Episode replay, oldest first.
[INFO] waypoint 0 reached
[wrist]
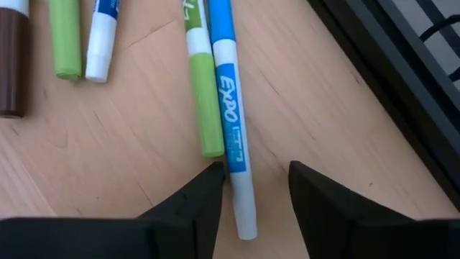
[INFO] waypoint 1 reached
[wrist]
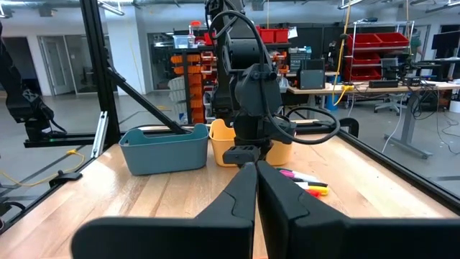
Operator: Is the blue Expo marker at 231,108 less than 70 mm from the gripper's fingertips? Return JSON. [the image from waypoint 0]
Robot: {"estimate": true}
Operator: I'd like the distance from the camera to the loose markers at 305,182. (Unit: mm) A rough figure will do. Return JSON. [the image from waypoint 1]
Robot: {"estimate_mm": 467}
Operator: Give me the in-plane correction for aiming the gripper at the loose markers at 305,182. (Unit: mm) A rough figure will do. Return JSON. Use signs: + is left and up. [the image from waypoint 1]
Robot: {"left_mm": -139, "up_mm": -206}
